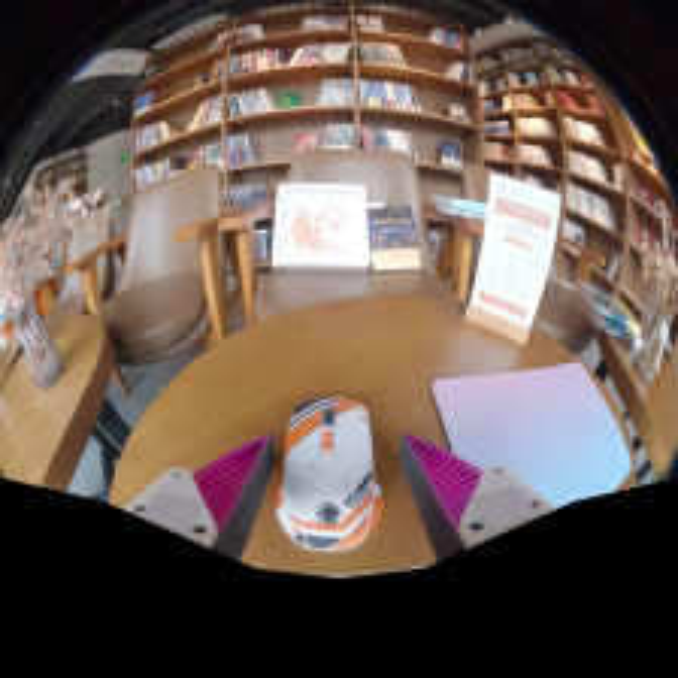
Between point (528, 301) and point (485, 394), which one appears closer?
point (485, 394)

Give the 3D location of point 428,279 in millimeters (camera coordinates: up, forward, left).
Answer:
(162, 701, -248)

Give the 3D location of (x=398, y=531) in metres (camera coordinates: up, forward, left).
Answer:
(-0.131, 0.140, -0.040)

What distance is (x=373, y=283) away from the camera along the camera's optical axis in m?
0.68

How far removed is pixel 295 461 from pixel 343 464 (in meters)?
0.03

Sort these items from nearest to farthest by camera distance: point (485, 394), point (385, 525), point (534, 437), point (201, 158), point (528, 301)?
point (385, 525) → point (534, 437) → point (485, 394) → point (528, 301) → point (201, 158)

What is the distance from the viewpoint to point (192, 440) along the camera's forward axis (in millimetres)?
196

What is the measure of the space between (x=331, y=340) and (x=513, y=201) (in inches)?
11.58

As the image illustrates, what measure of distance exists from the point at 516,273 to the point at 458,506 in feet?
1.06

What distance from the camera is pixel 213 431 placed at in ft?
0.68

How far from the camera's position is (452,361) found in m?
0.28

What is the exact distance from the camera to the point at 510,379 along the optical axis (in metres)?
0.25

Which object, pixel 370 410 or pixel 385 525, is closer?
pixel 385 525

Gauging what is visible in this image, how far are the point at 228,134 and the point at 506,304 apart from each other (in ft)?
6.12

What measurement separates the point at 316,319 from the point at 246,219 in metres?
0.36

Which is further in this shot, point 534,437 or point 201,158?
point 201,158

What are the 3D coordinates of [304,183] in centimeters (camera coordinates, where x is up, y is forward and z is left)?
(50.8, 75.9, 11.5)

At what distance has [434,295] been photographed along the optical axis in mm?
626

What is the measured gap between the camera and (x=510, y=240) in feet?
0.90

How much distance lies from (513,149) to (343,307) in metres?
3.20

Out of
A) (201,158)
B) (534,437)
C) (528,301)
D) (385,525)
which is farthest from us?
(201,158)

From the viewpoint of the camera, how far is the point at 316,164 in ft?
2.47

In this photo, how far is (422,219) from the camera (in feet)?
2.56
